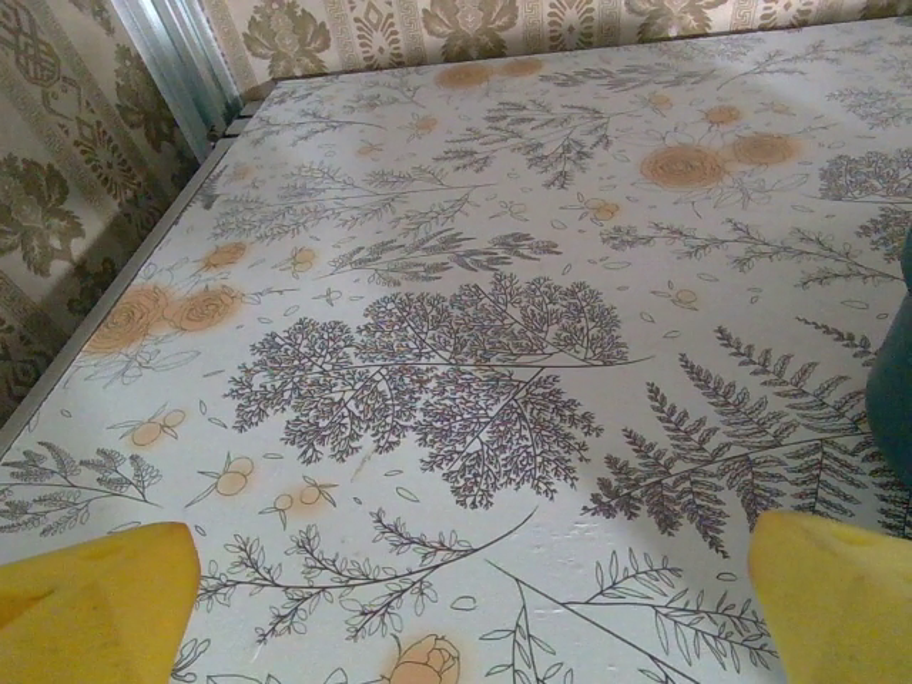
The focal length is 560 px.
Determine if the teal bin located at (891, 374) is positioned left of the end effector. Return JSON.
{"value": false}
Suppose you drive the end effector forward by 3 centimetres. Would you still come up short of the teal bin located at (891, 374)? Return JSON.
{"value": true}
